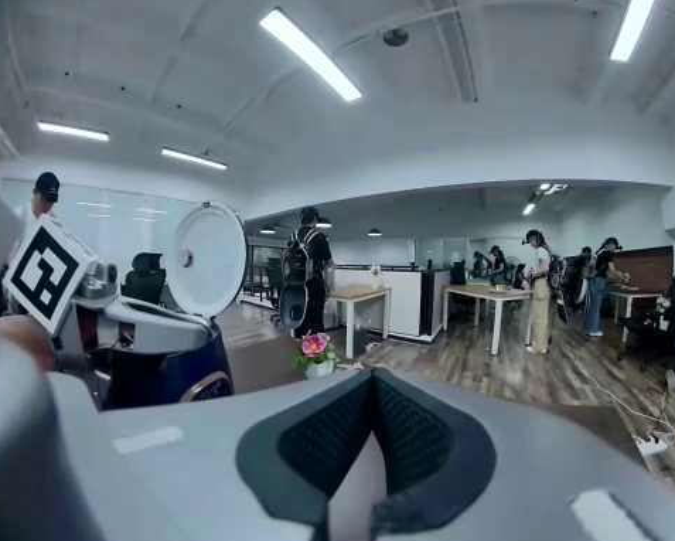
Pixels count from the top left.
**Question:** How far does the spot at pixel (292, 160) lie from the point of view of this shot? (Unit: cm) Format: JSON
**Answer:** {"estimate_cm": 417.3}

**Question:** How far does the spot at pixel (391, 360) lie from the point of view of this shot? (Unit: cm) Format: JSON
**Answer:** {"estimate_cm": 220.5}

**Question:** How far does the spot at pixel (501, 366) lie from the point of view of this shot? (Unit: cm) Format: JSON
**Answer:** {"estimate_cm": 173.3}

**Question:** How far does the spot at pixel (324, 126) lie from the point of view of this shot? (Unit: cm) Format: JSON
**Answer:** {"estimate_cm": 354.4}

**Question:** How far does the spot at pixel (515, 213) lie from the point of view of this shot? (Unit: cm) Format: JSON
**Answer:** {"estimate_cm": 365.9}

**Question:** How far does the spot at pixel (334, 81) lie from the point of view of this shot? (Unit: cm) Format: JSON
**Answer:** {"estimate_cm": 162.9}

